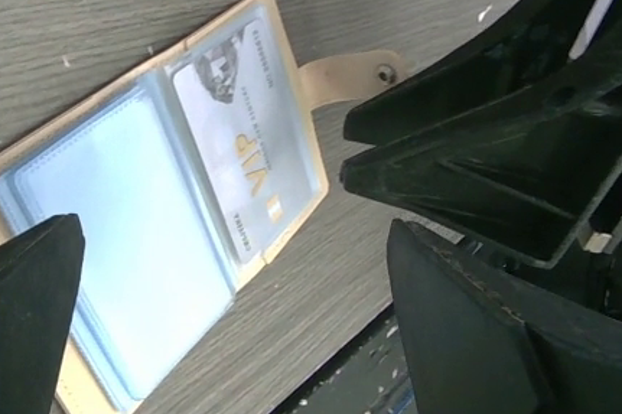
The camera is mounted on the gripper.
The gripper needs to line up with the card holder at (178, 160); what side-to-side move does that take? [cm]
Answer: 2.0 centimetres to the left.
Question for the scene: gripper goes 8.6 centimetres ahead in its facing direction — is the card holder at (178, 160) still beyond it? Reply YES or NO.
Answer: NO.
